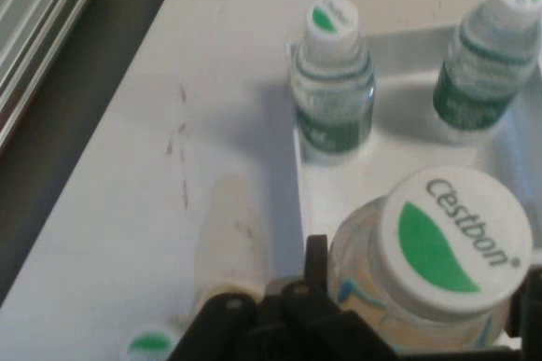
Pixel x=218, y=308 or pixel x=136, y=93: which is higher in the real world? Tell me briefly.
Of pixel x=218, y=308 and pixel x=136, y=93, pixel x=218, y=308 is higher.

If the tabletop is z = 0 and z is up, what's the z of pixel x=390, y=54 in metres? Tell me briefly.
Relative to the tabletop, the height of pixel x=390, y=54 is 0.042 metres.

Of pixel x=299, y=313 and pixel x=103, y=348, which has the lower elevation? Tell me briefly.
The one that's lower is pixel x=103, y=348.

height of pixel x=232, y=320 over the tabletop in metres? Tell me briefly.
Relative to the tabletop, the height of pixel x=232, y=320 is 0.340 metres.

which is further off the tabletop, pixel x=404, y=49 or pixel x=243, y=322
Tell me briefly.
Of pixel x=404, y=49 and pixel x=243, y=322, pixel x=243, y=322 is higher.

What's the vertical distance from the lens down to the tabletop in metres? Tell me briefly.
The camera is 0.467 metres above the tabletop.

